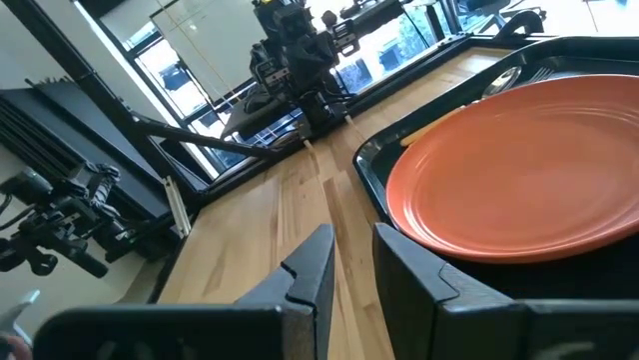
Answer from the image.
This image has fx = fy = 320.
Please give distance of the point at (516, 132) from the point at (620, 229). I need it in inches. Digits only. 7.6
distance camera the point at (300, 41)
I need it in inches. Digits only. 21.3
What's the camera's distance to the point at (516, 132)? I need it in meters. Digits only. 0.362
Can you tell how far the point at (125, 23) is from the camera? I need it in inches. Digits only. 121.7
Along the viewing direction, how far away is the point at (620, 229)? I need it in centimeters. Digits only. 19.3
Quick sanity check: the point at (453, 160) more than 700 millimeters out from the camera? No.
